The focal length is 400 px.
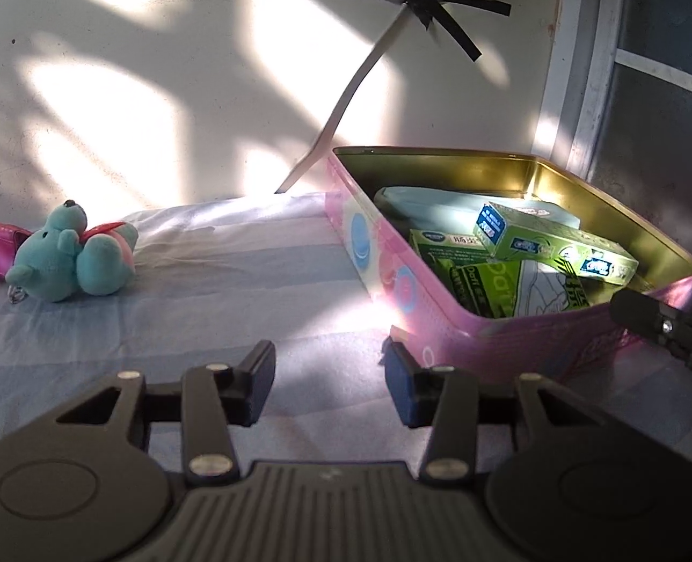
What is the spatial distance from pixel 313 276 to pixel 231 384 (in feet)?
0.744

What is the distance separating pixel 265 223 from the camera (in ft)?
1.323

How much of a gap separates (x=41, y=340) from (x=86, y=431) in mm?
235

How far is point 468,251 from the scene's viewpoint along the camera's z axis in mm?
325

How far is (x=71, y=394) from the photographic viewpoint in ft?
0.642

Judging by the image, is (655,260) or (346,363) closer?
(346,363)

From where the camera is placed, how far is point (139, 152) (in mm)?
379

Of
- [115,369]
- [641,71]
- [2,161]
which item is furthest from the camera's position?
[641,71]

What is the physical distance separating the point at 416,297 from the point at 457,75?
37.8cm

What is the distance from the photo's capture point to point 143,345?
23.9 cm

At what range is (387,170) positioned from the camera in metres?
0.449

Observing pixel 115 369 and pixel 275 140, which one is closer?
pixel 115 369

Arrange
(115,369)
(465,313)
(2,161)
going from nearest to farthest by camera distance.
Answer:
(465,313) → (115,369) → (2,161)

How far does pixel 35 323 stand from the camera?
9.27 inches

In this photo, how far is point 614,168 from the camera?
0.490m

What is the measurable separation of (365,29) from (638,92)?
15.81 inches

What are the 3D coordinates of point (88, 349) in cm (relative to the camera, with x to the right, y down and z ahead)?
(-17.3, 4.9, 22.8)

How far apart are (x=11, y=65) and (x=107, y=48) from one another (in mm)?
115

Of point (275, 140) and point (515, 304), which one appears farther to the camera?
point (275, 140)

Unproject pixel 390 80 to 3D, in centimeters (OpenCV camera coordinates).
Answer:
(5.5, -23.9, 43.6)

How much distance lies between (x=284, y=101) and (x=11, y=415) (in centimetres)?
39.6

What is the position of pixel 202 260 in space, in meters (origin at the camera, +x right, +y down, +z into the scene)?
(-0.125, -0.017, 0.333)

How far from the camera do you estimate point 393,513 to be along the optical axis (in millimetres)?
52
